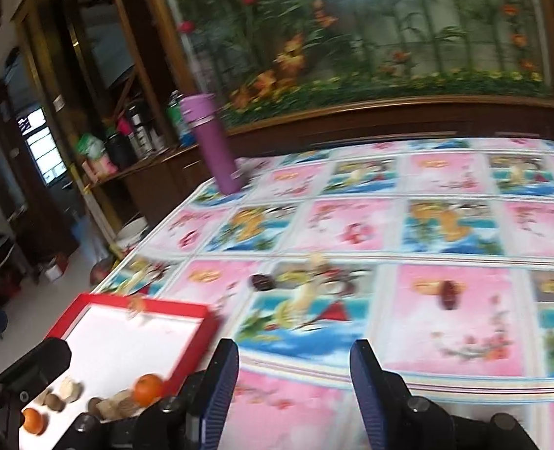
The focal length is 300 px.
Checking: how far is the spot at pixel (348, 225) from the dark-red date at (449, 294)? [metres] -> 0.173 m
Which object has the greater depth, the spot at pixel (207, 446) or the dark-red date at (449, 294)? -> the dark-red date at (449, 294)
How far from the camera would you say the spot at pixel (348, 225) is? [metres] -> 0.392 m
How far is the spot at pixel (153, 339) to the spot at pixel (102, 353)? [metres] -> 0.080 m
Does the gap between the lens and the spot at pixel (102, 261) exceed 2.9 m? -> no
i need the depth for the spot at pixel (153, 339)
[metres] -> 0.305 m
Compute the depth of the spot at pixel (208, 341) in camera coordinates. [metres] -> 0.280 m
